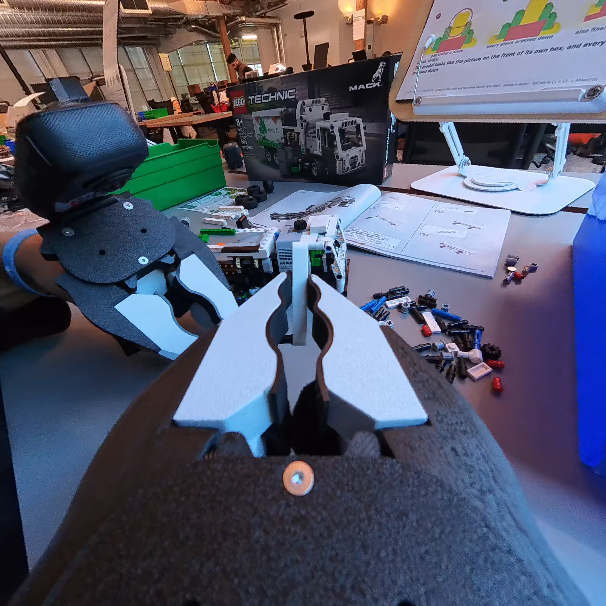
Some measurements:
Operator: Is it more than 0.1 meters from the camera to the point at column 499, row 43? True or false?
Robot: True
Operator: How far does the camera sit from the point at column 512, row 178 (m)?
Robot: 0.424 meters
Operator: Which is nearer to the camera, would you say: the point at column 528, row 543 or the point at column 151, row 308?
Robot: The point at column 528, row 543
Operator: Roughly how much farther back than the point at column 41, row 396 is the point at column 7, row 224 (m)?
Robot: 0.275 meters
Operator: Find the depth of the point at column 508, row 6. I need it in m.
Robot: 0.303 meters
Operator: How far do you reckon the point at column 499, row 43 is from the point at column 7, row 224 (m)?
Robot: 0.857 meters
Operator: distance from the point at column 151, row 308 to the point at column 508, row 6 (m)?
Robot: 0.517 meters
